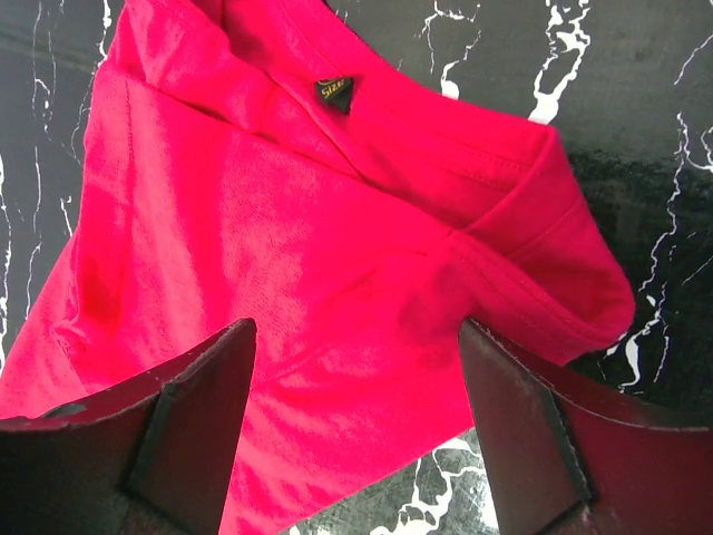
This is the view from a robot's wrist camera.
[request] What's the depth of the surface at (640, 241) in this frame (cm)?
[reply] ~13.6 cm.
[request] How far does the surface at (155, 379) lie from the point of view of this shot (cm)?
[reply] ~9.3 cm.
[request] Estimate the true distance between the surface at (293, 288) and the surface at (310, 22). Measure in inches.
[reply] ~4.2 in.
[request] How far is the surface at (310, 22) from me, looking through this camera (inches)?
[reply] ~6.8 in.
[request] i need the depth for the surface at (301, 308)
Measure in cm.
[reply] ~17.8 cm.
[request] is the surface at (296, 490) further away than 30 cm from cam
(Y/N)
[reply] N.
